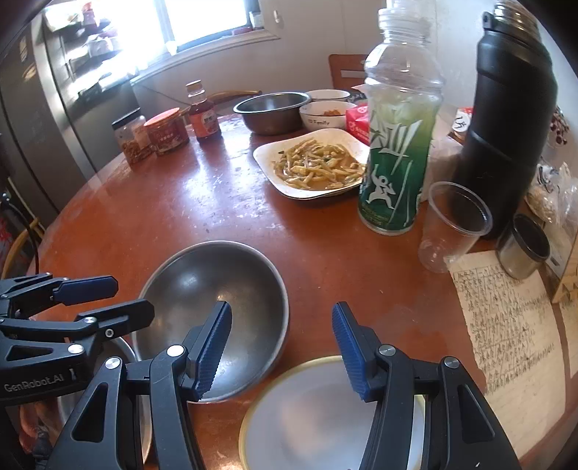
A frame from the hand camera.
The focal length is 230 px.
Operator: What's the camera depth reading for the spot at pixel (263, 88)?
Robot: Depth: 1106 mm.
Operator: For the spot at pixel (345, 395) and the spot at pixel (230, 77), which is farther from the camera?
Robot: It would be the spot at pixel (230, 77).
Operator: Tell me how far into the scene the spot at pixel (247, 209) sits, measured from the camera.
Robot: It's 290 mm away.
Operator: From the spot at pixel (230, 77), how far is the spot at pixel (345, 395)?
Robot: About 1418 mm.
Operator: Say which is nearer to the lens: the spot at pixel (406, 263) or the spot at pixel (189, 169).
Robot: Going with the spot at pixel (406, 263).
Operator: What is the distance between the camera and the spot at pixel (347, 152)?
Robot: Its depth is about 334 mm.
